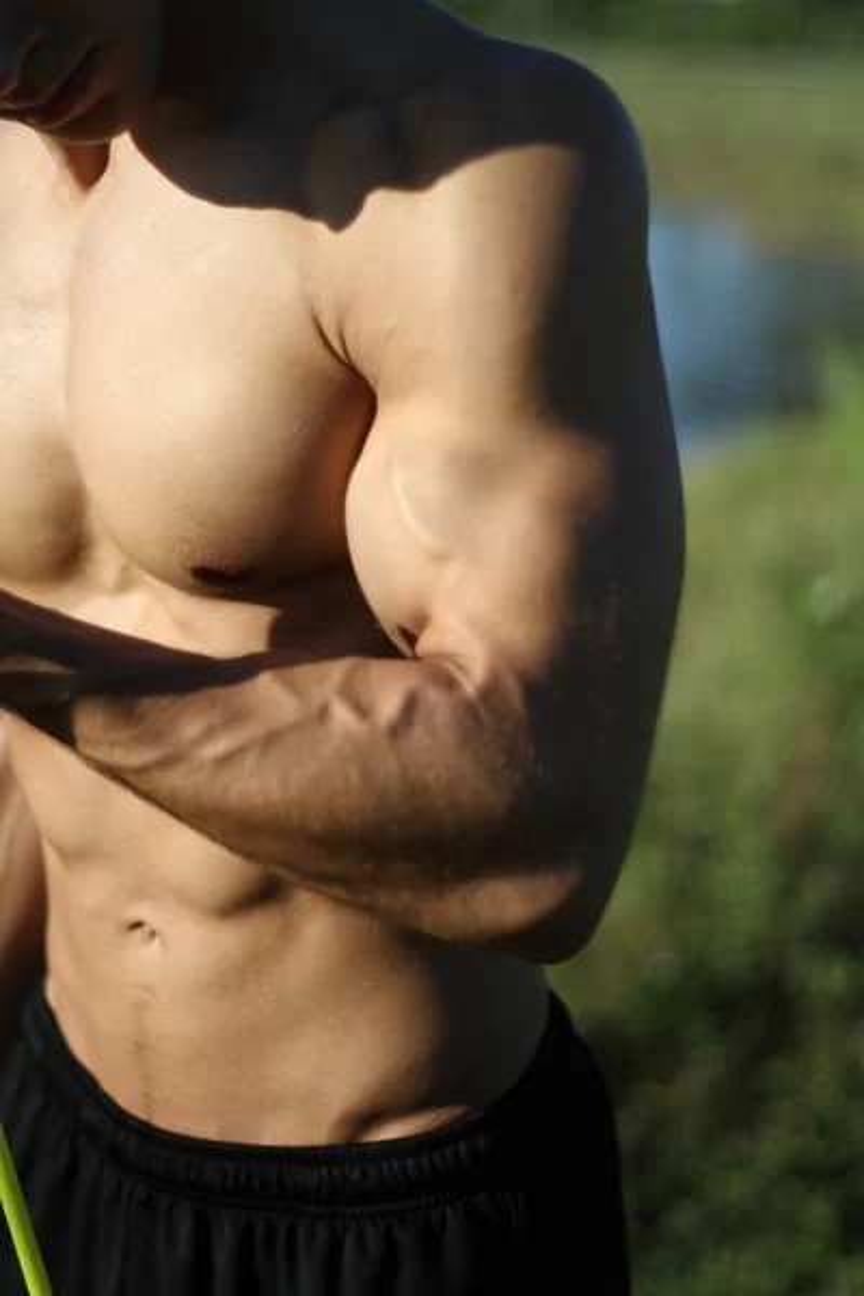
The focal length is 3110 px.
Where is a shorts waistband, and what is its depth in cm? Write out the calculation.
Position in the image: (316, 1167)
Endpoints: (44, 1098), (541, 1141)
Span in pixels = sqrt((541 - 44)**2 + (1141 - 1098)**2) = 499 px
Actual span ~ 29.0 cm
Depth = focal length * actual span / span in pixels = 3110 * 29.0 / 499 = 180.7 cm
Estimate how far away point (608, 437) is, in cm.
151.3
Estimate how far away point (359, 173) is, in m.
1.542
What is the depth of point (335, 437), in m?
1.570
